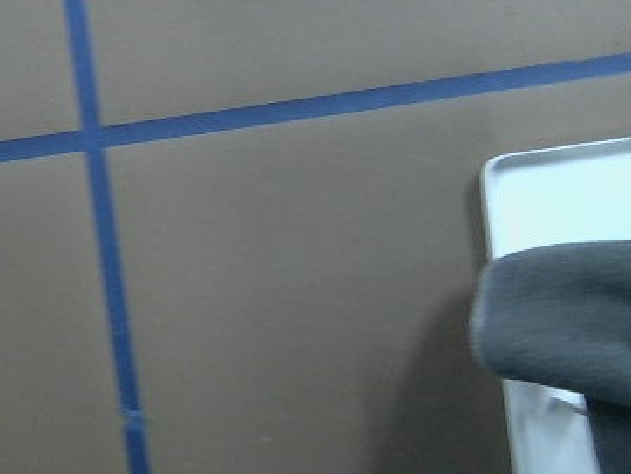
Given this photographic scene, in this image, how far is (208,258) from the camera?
38.1 cm

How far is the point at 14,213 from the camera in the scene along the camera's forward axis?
0.37m

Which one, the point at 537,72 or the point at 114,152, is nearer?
the point at 114,152

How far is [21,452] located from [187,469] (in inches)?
3.09

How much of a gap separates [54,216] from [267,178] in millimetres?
102

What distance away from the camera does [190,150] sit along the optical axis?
379 millimetres

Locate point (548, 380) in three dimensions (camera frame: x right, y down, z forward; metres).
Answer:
(0.087, 0.055, 0.318)

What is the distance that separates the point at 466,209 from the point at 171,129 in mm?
146

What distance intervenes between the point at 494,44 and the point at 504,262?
11.2 centimetres

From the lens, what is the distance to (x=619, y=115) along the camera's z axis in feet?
1.35

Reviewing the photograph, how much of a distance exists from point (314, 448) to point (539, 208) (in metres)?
0.16

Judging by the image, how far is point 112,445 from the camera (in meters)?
0.37

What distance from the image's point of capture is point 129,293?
1.231 ft

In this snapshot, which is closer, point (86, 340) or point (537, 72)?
point (86, 340)

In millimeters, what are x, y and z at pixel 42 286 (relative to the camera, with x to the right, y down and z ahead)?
(-128, 23, 369)

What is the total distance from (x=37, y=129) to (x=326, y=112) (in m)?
0.14

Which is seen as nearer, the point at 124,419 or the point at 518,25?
the point at 124,419

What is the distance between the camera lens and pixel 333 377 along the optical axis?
39.1 cm

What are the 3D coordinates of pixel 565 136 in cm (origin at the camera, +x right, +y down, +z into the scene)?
(11.9, -4.8, 40.8)

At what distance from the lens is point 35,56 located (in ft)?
1.21

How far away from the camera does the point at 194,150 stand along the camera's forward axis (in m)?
0.38
